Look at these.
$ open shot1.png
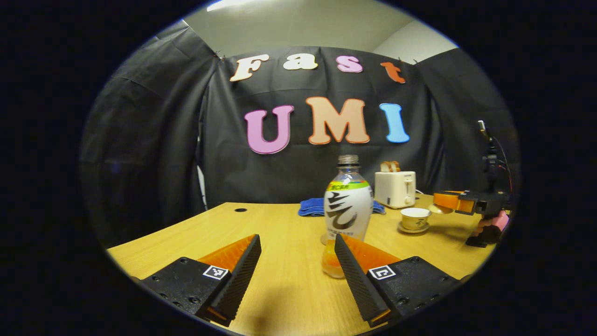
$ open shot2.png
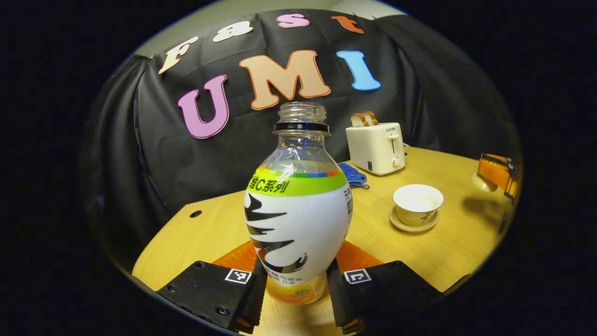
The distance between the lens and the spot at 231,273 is 62 mm.
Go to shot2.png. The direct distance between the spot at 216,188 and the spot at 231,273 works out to 717 mm.
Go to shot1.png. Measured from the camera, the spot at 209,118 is 756 mm away.
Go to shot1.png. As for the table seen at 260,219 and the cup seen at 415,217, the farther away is the table.
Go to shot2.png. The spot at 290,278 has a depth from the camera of 80 mm.
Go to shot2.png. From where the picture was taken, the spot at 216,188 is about 668 mm away.
